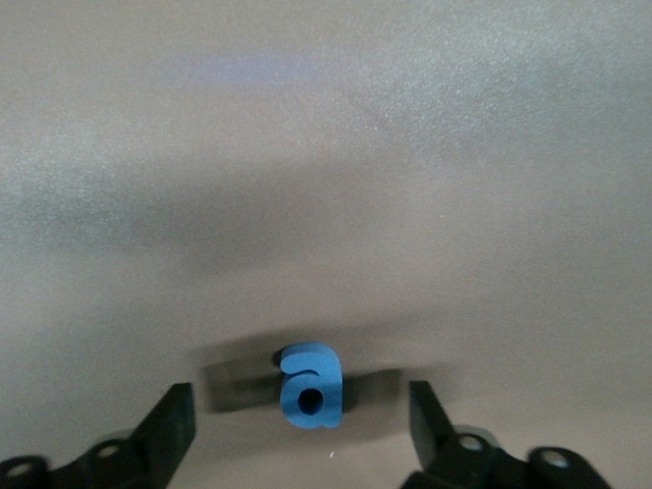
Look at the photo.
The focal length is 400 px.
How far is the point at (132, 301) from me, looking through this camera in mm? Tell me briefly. The point at (132, 301) is at a depth of 148 millimetres.
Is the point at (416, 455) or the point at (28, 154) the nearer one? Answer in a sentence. Between the point at (416, 455) and the point at (28, 154), the one more in the foreground is the point at (28, 154).
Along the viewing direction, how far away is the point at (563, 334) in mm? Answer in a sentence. In camera coordinates, the point at (563, 334) has a depth of 157 millimetres.
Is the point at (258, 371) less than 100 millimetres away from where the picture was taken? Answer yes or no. No
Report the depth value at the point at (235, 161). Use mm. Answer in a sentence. The range from the camera to the point at (235, 161) is 137 millimetres.
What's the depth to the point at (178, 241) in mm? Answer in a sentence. The camera sees the point at (178, 241) at a depth of 143 millimetres.
